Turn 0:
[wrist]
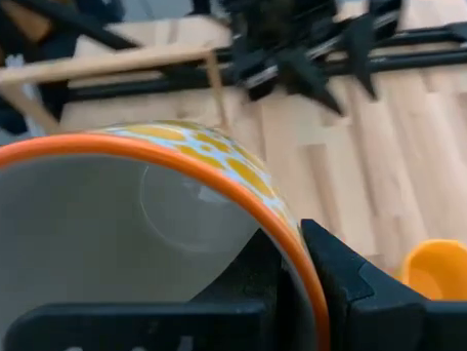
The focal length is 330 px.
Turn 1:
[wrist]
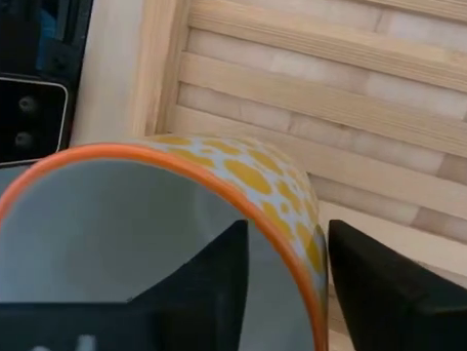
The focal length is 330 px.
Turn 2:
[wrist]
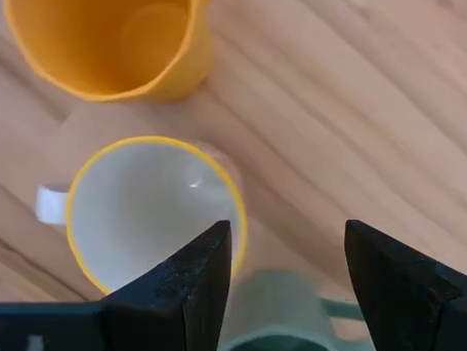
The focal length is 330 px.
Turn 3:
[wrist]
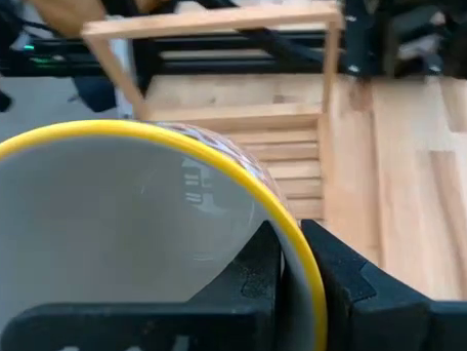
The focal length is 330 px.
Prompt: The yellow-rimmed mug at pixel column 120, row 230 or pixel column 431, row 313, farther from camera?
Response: yellow-rimmed mug at pixel column 120, row 230

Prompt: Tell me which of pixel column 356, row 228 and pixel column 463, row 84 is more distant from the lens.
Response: pixel column 463, row 84

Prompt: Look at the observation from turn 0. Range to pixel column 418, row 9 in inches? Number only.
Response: 24.2

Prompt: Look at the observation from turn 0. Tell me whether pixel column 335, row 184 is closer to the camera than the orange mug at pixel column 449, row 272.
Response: no

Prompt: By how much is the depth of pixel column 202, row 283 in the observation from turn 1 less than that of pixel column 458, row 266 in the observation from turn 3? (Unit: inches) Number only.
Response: 10.2

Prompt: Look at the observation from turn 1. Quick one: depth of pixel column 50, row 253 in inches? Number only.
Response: 4.3

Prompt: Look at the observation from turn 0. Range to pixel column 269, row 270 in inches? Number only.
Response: 2.8

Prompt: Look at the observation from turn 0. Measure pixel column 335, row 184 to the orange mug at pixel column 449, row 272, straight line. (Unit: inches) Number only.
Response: 7.1

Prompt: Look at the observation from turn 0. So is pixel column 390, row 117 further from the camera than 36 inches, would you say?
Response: no

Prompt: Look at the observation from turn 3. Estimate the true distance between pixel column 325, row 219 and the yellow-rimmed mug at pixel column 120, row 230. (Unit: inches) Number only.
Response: 10.9

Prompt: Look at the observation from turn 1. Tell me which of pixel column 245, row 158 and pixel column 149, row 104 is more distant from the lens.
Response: pixel column 149, row 104

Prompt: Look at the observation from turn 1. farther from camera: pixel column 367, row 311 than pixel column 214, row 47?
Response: no

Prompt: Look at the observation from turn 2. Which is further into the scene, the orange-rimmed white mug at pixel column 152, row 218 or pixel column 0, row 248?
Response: pixel column 0, row 248

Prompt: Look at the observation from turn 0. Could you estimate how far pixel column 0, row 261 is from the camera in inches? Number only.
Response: 4.1

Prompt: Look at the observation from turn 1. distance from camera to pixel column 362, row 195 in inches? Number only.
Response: 6.1

